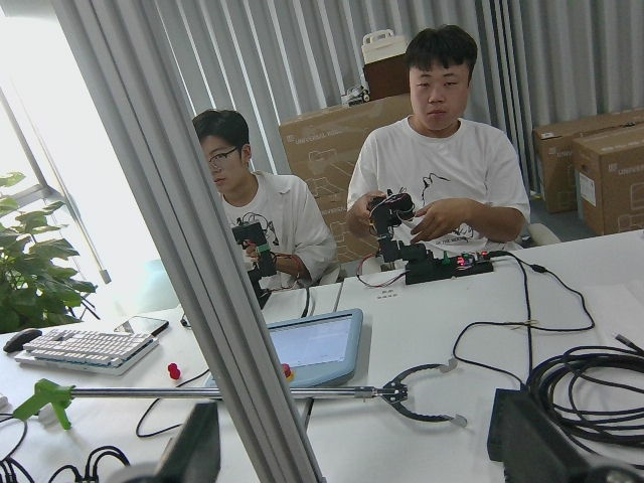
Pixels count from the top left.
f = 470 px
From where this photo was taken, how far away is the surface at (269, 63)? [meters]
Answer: 3.12m
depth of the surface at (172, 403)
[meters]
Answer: 0.91m
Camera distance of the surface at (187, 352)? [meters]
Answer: 1.06m
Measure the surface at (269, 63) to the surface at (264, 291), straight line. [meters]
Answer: 2.33m
